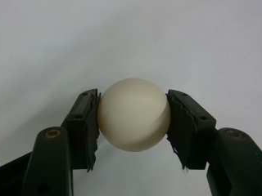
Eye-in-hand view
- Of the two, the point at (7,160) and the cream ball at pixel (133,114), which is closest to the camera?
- the cream ball at pixel (133,114)
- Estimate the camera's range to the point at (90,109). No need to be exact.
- 84 mm
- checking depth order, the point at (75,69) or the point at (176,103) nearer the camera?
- the point at (176,103)
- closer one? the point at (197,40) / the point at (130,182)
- the point at (130,182)
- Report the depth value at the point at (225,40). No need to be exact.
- 202 mm
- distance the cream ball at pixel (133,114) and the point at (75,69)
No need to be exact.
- 103 mm
